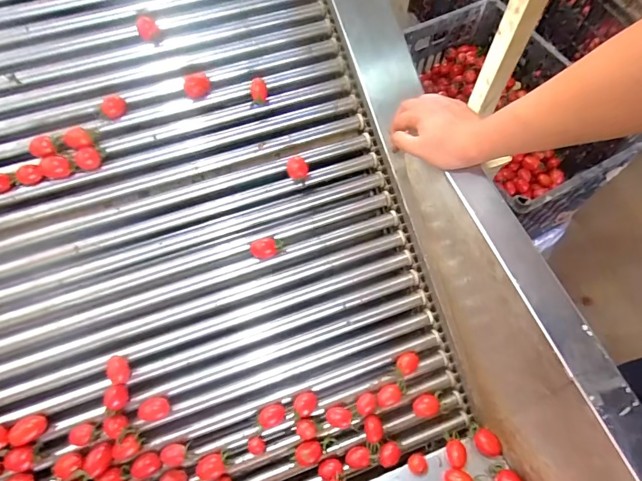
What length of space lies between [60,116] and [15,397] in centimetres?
37.2

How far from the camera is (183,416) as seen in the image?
0.532 metres

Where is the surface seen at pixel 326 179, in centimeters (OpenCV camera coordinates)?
(0.8, -9.1, 58.7)

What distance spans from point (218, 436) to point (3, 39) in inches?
24.37

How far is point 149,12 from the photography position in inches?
22.57

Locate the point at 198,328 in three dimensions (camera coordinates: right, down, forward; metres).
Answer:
(-0.169, 0.121, 0.548)

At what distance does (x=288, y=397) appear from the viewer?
1.807ft

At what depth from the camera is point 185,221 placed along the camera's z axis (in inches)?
22.00

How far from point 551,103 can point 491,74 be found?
0.145m

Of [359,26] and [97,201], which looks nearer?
[97,201]

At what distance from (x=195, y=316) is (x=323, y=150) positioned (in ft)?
0.985

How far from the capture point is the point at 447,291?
1.769 ft

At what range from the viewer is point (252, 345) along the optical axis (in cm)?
55.6

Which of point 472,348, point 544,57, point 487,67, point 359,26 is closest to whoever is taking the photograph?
point 487,67

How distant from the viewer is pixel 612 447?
0.330 meters

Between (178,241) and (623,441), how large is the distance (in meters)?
0.529

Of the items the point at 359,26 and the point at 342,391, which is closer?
the point at 342,391

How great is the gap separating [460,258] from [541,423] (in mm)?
190

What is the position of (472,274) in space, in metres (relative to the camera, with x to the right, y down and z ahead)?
(0.172, 0.039, 0.451)

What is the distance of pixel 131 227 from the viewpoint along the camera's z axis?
546mm

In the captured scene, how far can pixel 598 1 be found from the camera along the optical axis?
89.2 cm

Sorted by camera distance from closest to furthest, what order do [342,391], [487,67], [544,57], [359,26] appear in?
[487,67] < [342,391] < [359,26] < [544,57]
